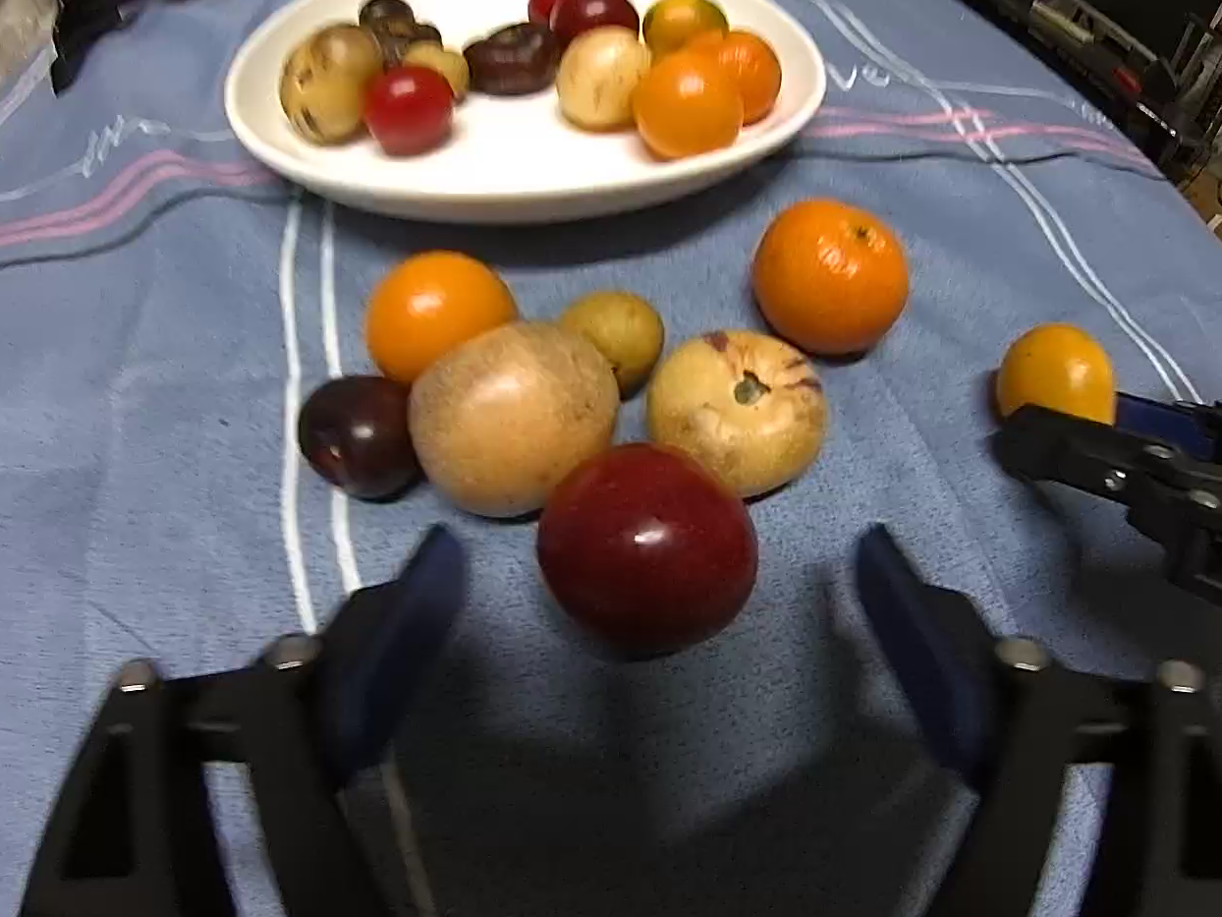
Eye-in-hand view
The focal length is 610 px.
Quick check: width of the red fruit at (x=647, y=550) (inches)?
1.5
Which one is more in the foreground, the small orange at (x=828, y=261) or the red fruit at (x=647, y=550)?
red fruit
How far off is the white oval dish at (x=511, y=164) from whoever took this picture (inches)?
7.9
